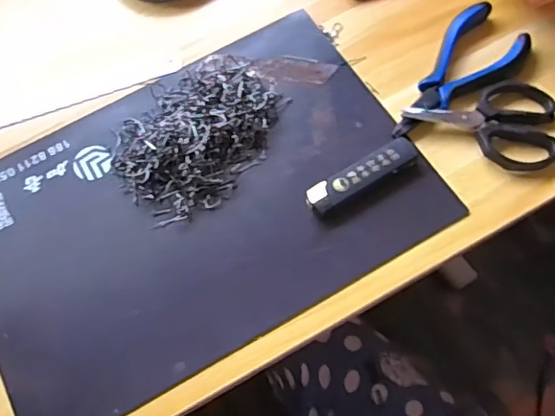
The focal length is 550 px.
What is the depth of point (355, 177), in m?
0.350
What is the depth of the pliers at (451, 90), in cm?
38.3
